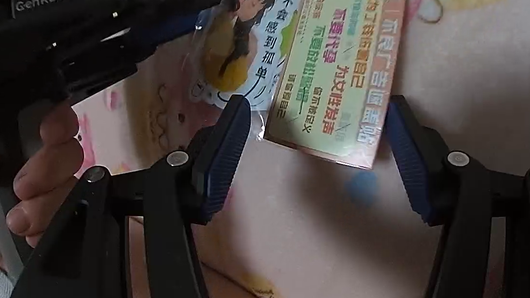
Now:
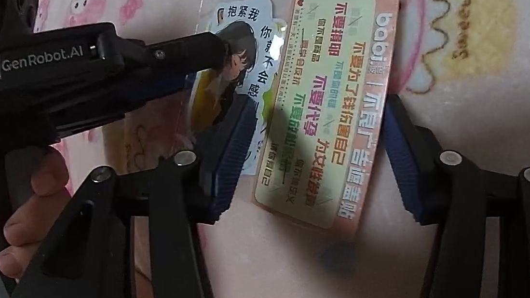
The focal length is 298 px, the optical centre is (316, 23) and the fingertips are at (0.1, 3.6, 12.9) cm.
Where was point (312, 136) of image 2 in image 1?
[331, 63]
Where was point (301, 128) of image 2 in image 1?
[321, 56]
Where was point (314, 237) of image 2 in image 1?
[333, 167]
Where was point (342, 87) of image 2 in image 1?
[361, 16]
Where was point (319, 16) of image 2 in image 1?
out of view
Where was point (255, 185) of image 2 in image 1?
[270, 120]
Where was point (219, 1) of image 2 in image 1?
out of view
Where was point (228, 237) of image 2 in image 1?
[249, 178]
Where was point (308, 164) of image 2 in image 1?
[326, 91]
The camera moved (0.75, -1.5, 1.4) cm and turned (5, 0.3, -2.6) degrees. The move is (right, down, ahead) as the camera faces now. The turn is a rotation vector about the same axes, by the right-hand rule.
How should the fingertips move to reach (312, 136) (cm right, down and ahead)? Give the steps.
Match in image 1: (331, 63)
Lens distortion: too large to triangulate
Estimated depth: about 12.3 cm
Right of the camera: about -0.2 cm
Down from the camera: about 4.9 cm
From the fingertips = (right, down, depth) - fingertips = (-0.2, 4.9, 12.3) - (0.1, 3.6, 12.9) = (-0.3, 1.3, -0.6) cm
Between the fingers? maybe
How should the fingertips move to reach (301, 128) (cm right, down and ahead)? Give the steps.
Match in image 1: (321, 56)
Lens distortion: too large to triangulate
Estimated depth: about 12.6 cm
Right of the camera: about -0.7 cm
Down from the camera: about 4.6 cm
From the fingertips = (right, down, depth) - fingertips = (-0.7, 4.6, 12.6) - (0.1, 3.6, 12.9) = (-0.8, 1.0, -0.3) cm
Between the fingers? yes
